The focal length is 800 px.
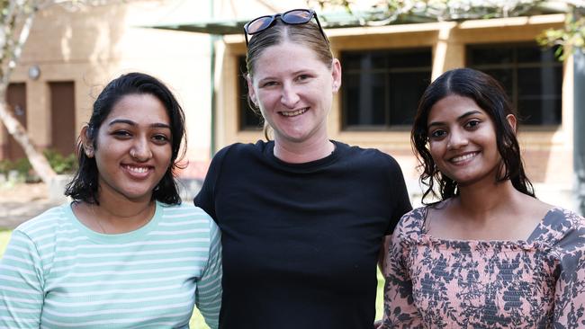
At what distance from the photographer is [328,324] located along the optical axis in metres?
2.85

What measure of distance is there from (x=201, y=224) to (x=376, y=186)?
0.69 meters

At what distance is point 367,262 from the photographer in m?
2.95

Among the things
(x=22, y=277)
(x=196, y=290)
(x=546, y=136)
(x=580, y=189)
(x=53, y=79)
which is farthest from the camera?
(x=53, y=79)

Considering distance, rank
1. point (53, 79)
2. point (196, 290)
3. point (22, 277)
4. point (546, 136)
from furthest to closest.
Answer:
point (53, 79)
point (546, 136)
point (196, 290)
point (22, 277)

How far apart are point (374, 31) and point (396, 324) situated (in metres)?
14.0

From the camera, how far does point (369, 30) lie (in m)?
16.7

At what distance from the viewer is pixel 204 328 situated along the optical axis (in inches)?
262

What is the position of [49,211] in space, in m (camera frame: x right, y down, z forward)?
(-0.80, 0.16, 2.65)

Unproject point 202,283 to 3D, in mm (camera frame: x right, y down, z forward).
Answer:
(-324, 432, 2908)

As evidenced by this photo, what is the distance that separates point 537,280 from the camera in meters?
2.63

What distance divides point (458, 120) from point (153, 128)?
3.45 feet

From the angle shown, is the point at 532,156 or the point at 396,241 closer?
the point at 396,241

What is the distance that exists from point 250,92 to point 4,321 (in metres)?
1.26

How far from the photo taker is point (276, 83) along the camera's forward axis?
116 inches

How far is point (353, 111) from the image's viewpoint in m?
17.7

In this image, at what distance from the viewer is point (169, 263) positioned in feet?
8.95

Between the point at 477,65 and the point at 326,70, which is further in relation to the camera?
the point at 477,65

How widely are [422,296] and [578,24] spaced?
7.34 metres

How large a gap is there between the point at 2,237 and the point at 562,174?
32.1 ft

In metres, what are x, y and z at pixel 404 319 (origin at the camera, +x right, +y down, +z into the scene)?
(0.42, 0.59, 3.04)

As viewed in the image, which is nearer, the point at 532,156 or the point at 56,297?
the point at 56,297

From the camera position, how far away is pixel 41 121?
21375 mm
